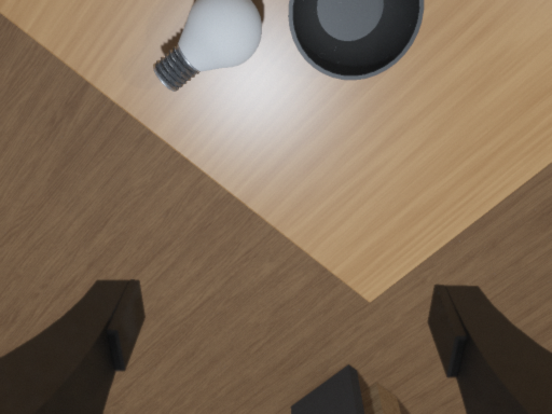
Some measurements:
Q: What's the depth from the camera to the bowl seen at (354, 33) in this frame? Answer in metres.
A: 0.38 metres
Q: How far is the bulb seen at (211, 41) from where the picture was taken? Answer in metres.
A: 0.33 metres
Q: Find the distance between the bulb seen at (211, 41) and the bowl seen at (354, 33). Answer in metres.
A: 0.11 metres
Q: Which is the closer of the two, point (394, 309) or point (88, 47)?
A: point (88, 47)
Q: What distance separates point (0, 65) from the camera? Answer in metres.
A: 1.26 metres
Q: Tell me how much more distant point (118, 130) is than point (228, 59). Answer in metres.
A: 0.99 metres
